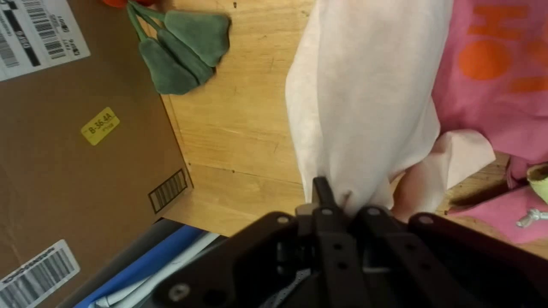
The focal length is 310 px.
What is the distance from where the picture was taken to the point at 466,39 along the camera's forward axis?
0.830 feet

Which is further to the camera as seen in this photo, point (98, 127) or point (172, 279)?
point (98, 127)

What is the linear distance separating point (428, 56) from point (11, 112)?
14.39 inches

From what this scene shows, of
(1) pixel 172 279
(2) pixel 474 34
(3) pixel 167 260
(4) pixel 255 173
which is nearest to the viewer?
(1) pixel 172 279

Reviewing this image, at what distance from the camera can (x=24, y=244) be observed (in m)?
0.323

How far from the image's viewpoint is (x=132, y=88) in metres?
0.426

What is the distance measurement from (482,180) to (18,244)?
0.475 meters

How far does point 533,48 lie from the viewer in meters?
0.228

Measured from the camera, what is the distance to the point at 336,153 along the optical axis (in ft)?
0.499

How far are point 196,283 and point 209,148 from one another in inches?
15.93

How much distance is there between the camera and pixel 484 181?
319 mm

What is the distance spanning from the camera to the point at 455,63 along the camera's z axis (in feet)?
0.869

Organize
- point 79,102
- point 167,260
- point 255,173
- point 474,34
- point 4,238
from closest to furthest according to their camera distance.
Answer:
point 474,34 → point 4,238 → point 79,102 → point 255,173 → point 167,260

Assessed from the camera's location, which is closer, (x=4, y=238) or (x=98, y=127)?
(x=4, y=238)

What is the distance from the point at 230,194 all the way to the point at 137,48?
25.4 cm

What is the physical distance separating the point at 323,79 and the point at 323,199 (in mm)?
56

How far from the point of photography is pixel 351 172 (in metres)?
0.149

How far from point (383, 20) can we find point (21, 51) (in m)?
0.347

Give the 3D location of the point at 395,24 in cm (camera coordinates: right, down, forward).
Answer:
(5.3, -5.8, 13.9)

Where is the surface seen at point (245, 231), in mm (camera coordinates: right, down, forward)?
(-11, 27, 113)

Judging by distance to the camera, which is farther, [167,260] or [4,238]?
[167,260]

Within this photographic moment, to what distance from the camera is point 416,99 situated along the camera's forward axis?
5.33 inches

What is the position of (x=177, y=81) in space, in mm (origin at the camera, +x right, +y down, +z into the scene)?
(-126, -96, 402)
